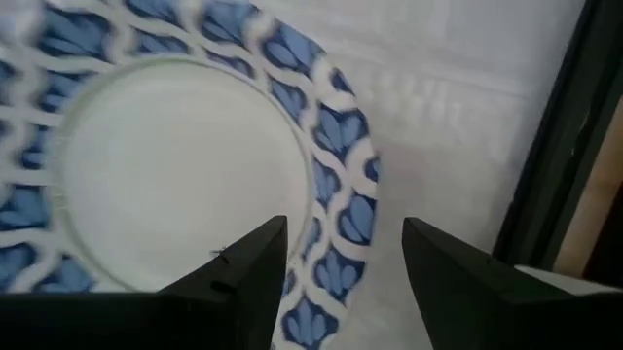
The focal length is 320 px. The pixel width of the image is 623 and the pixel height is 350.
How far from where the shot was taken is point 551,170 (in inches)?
4.96

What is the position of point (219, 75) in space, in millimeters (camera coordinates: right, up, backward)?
(-39, 42, -128)

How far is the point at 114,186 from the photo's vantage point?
13.8 centimetres

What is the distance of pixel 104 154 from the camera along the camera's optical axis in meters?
0.135

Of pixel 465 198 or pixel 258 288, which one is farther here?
pixel 465 198

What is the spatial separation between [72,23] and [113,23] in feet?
0.046

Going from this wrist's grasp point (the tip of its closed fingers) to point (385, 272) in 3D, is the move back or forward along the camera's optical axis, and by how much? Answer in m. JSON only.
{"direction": "forward", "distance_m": 0.029}

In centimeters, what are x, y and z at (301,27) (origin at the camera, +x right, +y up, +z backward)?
(-0.6, 6.0, -12.4)

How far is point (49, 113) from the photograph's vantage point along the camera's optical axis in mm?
126

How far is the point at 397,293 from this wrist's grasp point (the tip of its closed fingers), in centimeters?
5.1

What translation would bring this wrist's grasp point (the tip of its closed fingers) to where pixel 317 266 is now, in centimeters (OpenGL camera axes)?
(-1.0, -1.7, -2.1)

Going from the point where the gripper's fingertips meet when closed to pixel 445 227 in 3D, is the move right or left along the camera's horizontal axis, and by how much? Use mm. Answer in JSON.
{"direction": "right", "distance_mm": 44}

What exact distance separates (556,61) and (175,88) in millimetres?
150

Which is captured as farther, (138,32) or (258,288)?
(138,32)

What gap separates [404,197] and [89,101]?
13.6 cm

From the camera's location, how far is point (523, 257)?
0.432ft

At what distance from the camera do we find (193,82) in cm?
12.9

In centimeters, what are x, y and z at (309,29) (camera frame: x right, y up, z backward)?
(-0.3, 5.9, -12.5)

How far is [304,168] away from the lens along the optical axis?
13.2 cm

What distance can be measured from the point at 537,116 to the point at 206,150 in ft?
0.444

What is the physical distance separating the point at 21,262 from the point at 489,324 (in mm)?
169

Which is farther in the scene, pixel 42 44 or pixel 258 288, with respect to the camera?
pixel 42 44

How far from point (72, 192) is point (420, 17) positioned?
162mm

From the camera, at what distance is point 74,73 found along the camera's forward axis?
123 mm

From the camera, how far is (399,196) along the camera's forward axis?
133 millimetres
